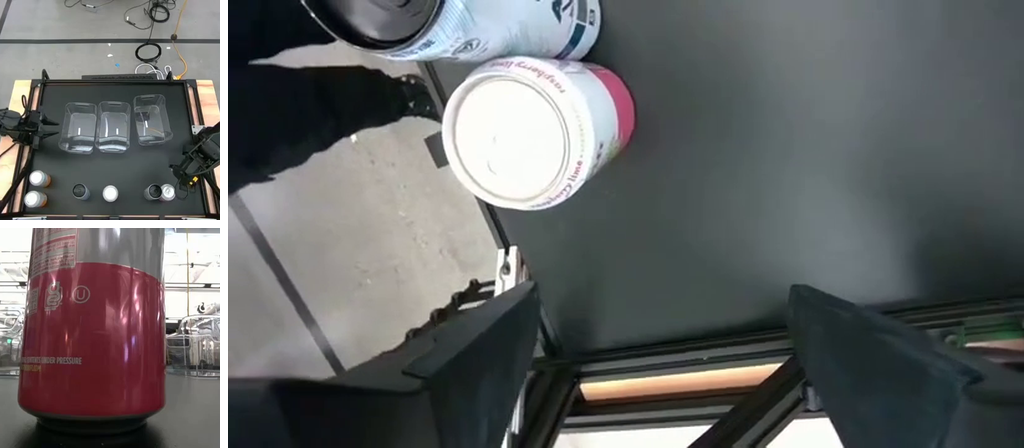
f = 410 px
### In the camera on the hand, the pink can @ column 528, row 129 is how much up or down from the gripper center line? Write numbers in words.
Up by four centimetres

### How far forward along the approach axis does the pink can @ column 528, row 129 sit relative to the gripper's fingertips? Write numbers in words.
Seven centimetres

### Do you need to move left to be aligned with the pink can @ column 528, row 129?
Yes

